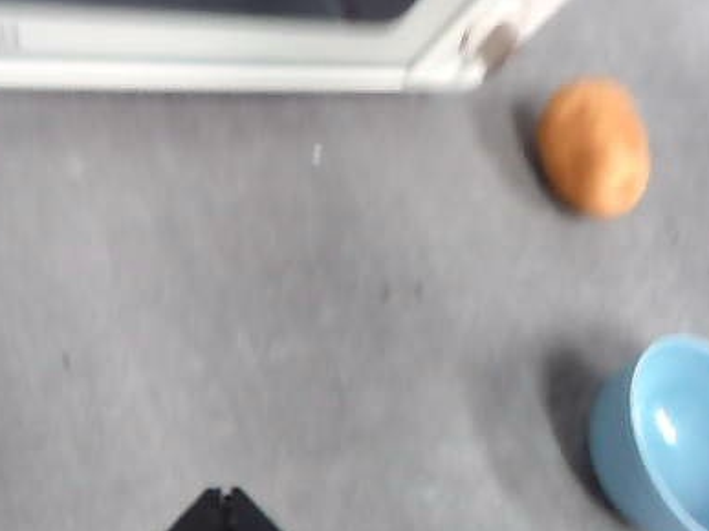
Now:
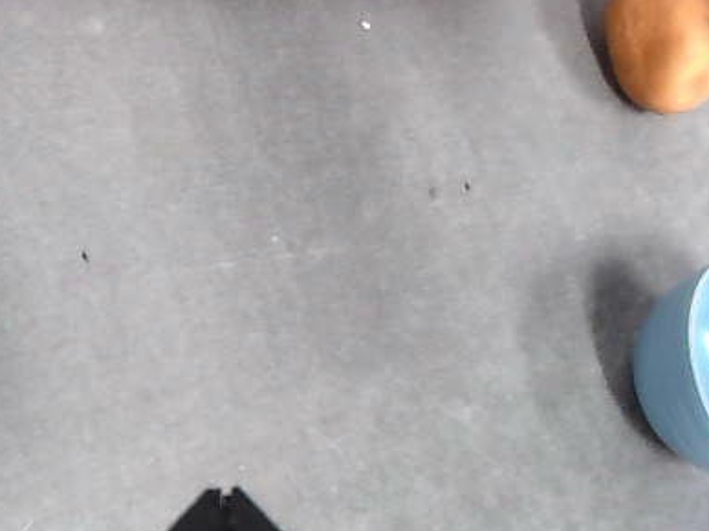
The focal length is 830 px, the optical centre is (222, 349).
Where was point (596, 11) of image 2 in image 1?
[529, 134]
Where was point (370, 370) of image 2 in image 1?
[335, 457]
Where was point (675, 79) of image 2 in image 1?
[603, 186]
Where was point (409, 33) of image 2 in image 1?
[355, 159]
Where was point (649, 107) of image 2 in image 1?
[585, 211]
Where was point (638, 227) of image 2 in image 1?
[585, 319]
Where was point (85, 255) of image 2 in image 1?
[66, 361]
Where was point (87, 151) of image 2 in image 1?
[66, 270]
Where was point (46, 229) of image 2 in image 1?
[30, 339]
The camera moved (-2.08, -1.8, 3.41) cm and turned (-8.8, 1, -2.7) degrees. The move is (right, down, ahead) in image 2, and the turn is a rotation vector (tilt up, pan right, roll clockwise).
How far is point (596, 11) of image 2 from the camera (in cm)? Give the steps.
In image 1: (529, 134)
Lens distortion: small
With the camera's turn undone = (529, 134) rotated by (8.8, -1, 2.7) degrees = (542, 9)
Disparity in x = 542 - 596 = -54 px
Pixels from centre = 542 - 222 = 320 px
Depth = (focal length * move right - pixels from centre * move ahead) / disparity = (830 * (-2.08) - 320 * 3.41) / (-54) = (-1726.4 - 1091.2) / (-54) = -2817.6 / (-54) = 52.2 cm
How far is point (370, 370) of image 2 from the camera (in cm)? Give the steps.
In image 1: (335, 457)
Lens distortion: small
With the camera's turn undone = (335, 457) rotated by (8.8, -1, 2.7) degrees = (317, 334)
Disparity in x = 317 - 370 = -53 px
Pixels from centre = 317 - 222 = 95 px
Depth = (focal length * move right - pixels from centre * move ahead) / disparity = (830 * (-2.08) - 95 * 3.41) / (-53) = (-1726.4 - 323.95) / (-53) = -2050.35 / (-53) = 38.7 cm
